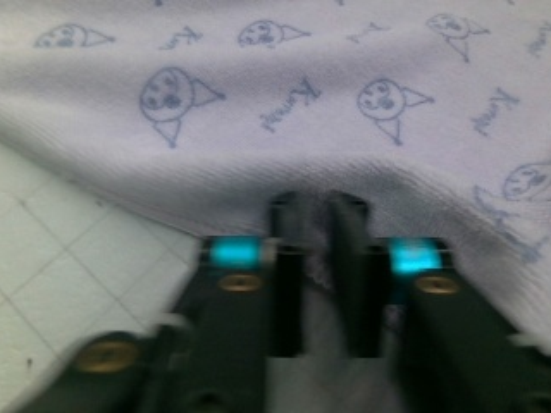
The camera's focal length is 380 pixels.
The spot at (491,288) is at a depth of 94 millimeters.
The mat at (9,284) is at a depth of 106 millimeters.
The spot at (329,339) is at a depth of 101 millimeters.
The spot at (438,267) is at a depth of 76 millimeters.
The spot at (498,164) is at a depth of 119 millimeters.
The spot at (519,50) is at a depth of 160 millimeters.
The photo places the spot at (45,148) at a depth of 126 millimeters.
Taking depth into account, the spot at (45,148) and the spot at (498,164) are 150 millimeters apart.
